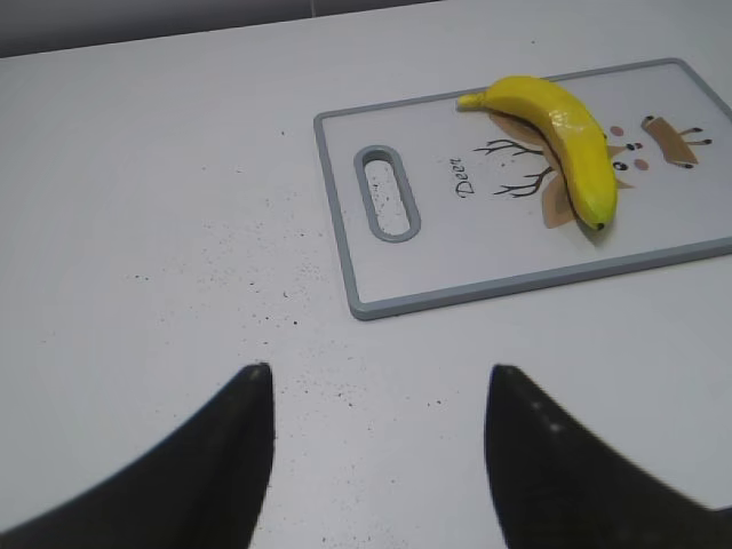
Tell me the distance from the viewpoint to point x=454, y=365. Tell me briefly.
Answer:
Depth: 360 millimetres.
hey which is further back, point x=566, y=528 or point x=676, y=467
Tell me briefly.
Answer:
Probably point x=676, y=467.
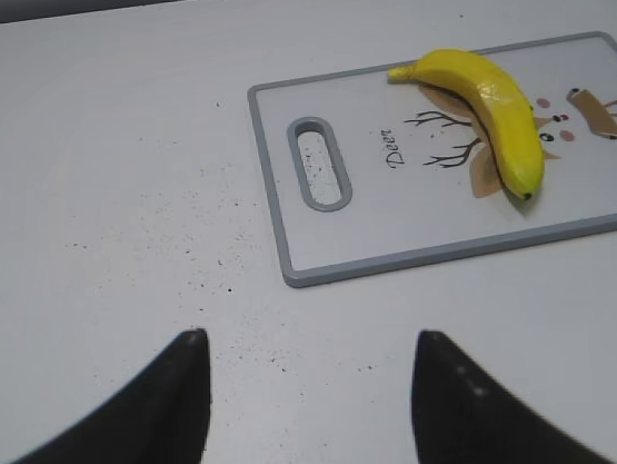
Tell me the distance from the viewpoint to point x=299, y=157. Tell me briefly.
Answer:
Depth: 454 millimetres.
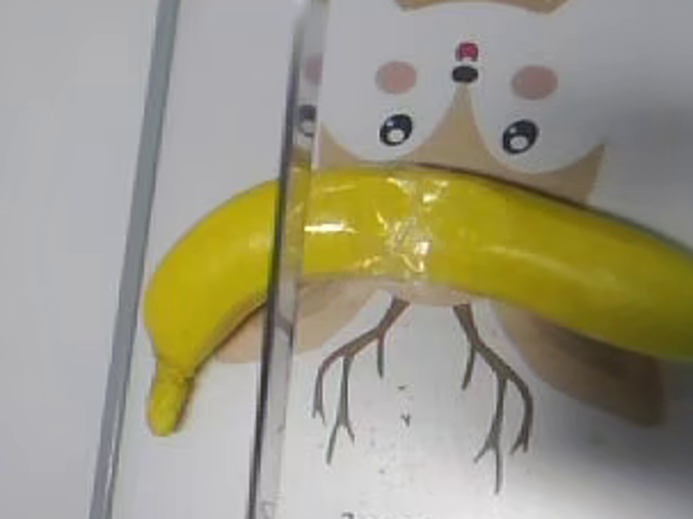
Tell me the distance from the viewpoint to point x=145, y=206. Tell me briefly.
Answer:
Depth: 374 millimetres.
